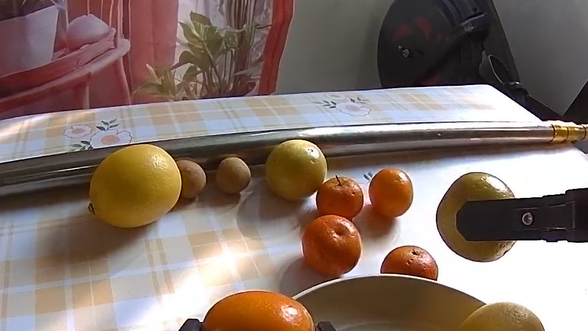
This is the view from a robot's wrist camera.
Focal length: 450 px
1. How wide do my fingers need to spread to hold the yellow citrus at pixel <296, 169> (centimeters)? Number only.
4.8
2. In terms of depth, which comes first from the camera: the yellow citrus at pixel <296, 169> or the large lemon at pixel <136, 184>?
large lemon
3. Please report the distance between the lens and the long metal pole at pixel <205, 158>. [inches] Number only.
13.5
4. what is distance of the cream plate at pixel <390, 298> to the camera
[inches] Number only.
9.9
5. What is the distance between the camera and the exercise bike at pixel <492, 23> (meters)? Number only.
0.988
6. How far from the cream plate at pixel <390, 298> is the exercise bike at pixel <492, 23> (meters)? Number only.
1.088
